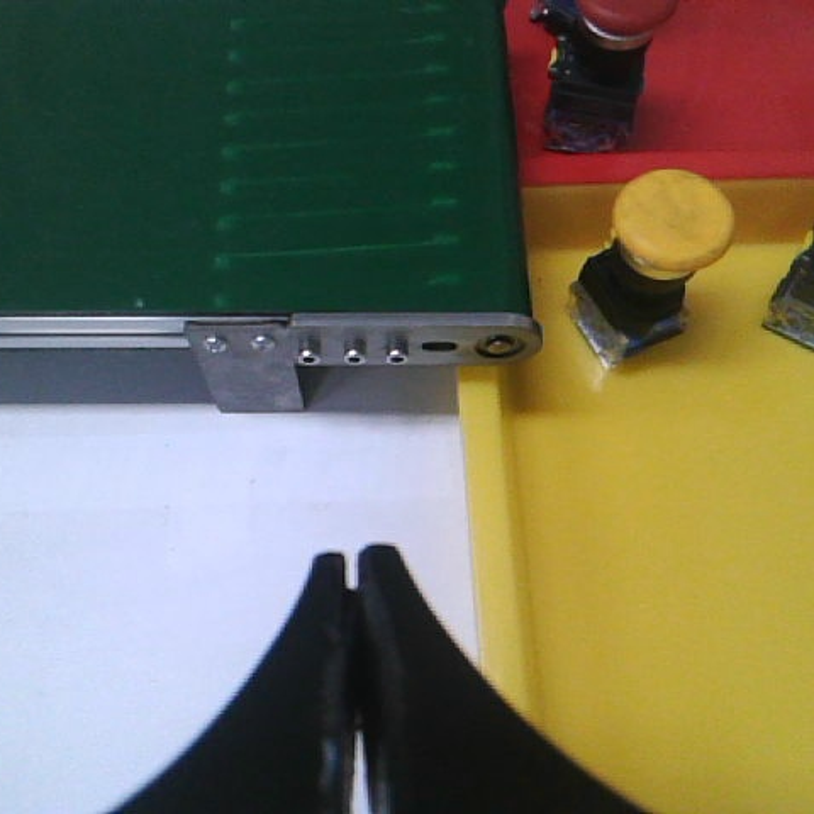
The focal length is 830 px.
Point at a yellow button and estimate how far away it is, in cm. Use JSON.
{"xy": [672, 219], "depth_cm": 26.5}
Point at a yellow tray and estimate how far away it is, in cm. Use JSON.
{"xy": [684, 509], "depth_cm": 30.3}
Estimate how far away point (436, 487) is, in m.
0.315
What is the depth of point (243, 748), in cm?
7.0
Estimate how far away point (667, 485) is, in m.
0.307
